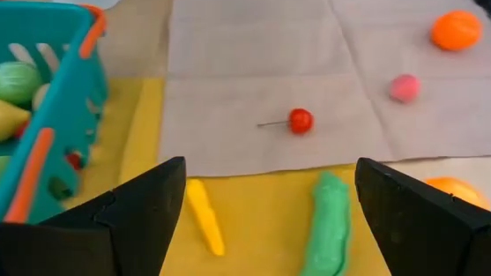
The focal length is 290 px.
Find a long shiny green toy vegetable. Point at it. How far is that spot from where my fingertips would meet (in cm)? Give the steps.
Where the fingertips would meet: at (272, 170), depth ≈ 11.0 cm
Long shiny green toy vegetable: at (328, 243), depth ≈ 20.9 cm
Forward = object depth − fingertip depth = 20.9 − 11.0 = 9.9 cm
Right of the fingertips ≈ 5.1 cm
Down from the fingertips ≈ 7.2 cm
Straight-line distance = √(forward² + right² + down²) = √(9.9² + 5.1² + 7.2²) = 13.3 cm
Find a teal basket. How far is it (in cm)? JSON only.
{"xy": [30, 25], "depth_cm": 27.1}
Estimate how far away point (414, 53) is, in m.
0.37
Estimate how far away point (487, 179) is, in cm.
27.0
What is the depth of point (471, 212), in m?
0.06
